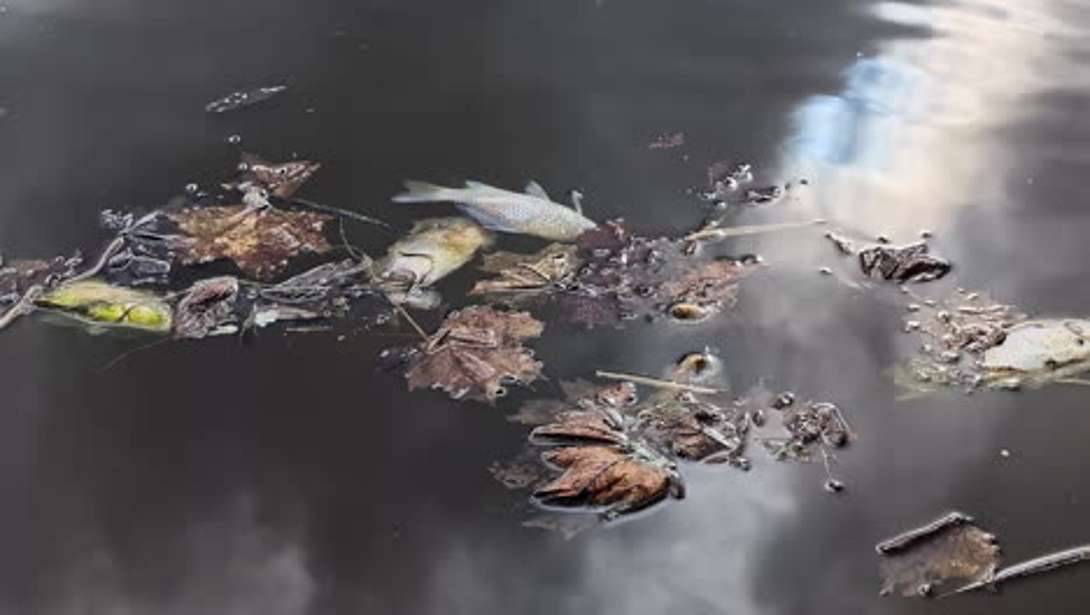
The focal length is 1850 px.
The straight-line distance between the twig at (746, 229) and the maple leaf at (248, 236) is 0.38 m.
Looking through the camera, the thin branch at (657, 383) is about 1.28 m away.
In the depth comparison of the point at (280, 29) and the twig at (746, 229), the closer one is the twig at (746, 229).
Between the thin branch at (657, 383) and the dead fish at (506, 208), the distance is 0.22 m.
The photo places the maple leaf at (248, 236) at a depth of 1.43 m.
